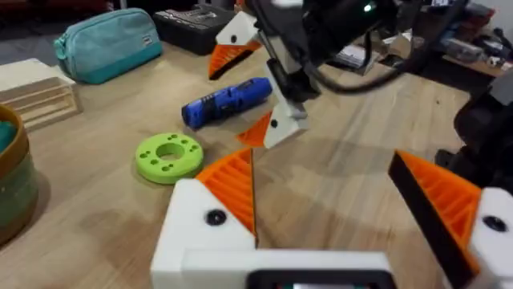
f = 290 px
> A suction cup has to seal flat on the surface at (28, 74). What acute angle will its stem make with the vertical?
Approx. 2 deg.
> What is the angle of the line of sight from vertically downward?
Approx. 53 deg.
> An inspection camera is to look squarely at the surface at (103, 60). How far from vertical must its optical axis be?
Approx. 66 deg.
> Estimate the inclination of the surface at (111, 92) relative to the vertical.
Approx. 90 deg.
